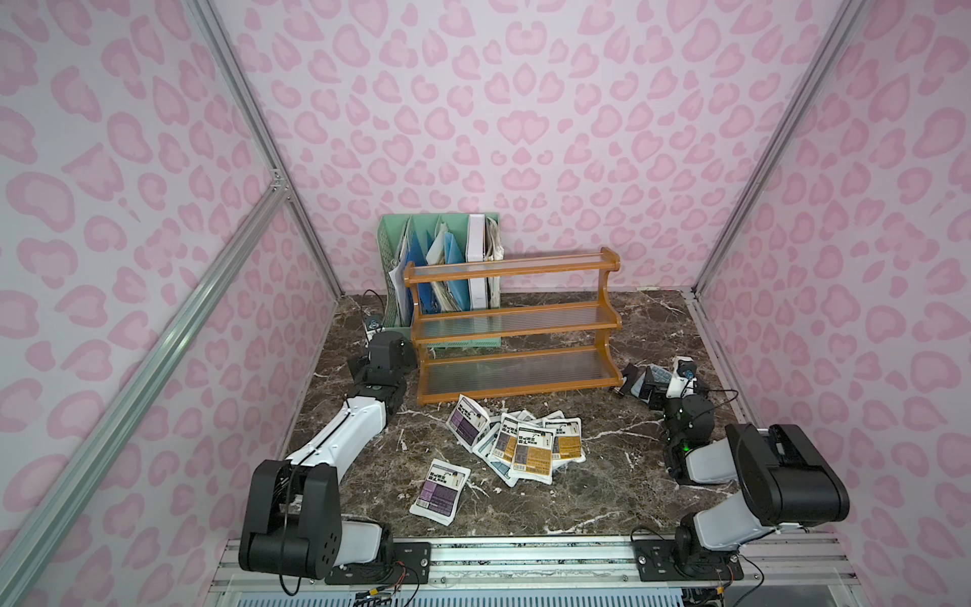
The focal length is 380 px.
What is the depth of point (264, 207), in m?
0.870
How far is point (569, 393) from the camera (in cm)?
100.0
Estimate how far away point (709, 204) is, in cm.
103.9
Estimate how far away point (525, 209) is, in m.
1.056
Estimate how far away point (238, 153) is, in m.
0.825
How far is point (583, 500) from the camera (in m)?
0.831
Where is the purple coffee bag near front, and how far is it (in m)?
(439, 495), 0.828 m
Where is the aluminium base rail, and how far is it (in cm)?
(503, 572), 74.2 cm
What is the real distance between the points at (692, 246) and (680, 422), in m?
0.643
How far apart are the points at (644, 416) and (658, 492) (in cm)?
18.3
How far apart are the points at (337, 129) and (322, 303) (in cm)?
54.2
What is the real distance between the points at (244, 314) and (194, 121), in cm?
38.5
